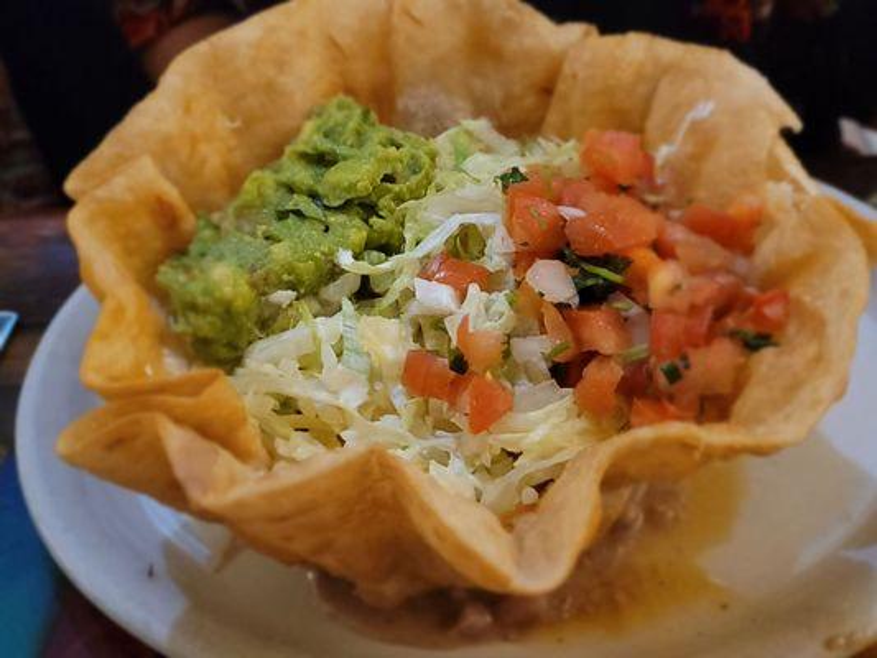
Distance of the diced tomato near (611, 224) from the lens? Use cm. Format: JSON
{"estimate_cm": 32.0}

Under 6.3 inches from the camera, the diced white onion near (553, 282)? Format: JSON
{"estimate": false}

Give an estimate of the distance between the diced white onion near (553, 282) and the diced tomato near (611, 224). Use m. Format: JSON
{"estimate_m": 0.017}

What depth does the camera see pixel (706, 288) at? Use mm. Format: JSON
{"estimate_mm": 305}

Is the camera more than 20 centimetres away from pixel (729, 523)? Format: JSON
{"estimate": true}

